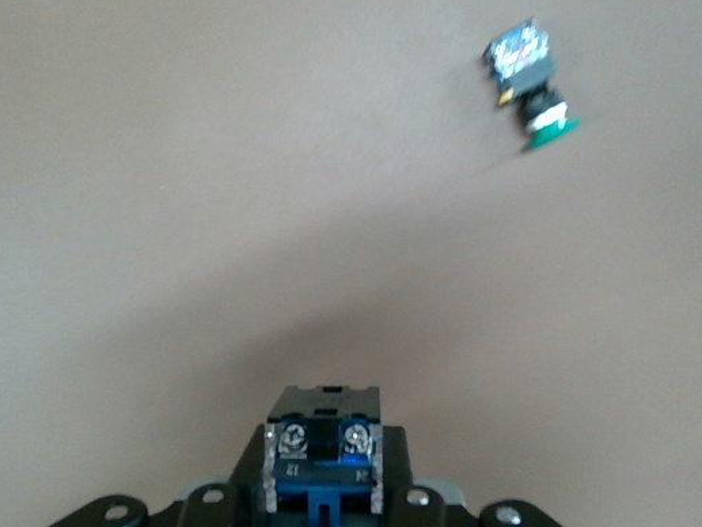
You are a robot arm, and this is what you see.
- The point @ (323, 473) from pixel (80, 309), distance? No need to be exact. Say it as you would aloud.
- Thirty-five centimetres.
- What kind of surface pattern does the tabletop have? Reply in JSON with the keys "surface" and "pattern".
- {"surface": "tabletop", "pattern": "plain"}
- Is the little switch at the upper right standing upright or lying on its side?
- It is lying on its side.
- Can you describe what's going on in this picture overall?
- A camera looks down on a plain greyish-beige surface with a soft shadow across it. Near the upper right lies a small push-button switch with a green cap and a dark body. At the bottom edge, a black and blue part with metal screws, apparently belonging to the gripper, pokes into view.
